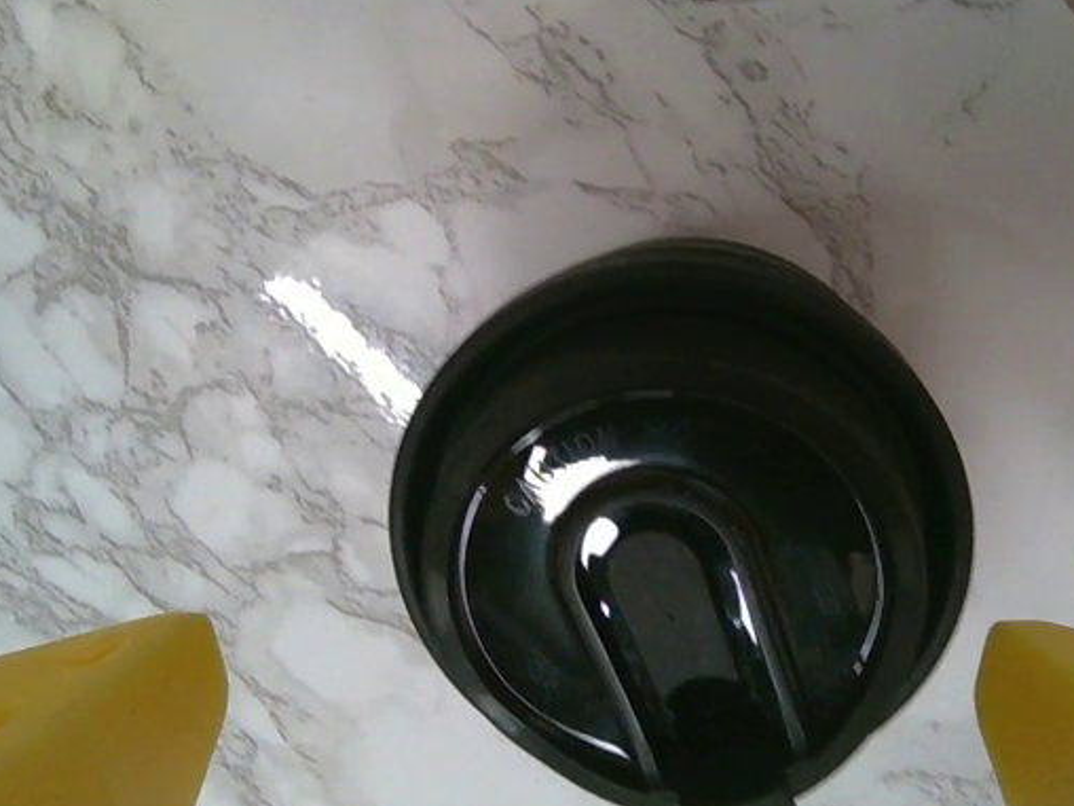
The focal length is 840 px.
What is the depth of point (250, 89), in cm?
18.0
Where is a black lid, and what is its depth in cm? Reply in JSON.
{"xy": [683, 510], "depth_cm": 11.1}
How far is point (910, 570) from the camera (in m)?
0.112
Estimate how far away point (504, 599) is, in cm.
12.0
